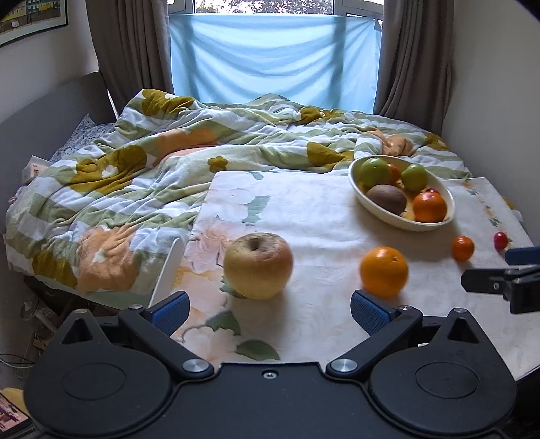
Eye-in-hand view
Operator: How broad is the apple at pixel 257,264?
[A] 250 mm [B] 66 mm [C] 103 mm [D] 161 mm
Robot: [B]
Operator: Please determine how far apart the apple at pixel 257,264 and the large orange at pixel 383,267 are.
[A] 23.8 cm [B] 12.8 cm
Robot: [B]
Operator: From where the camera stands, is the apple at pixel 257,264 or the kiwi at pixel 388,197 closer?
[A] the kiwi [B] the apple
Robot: [B]
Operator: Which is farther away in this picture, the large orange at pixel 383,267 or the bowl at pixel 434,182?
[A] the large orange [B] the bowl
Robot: [B]
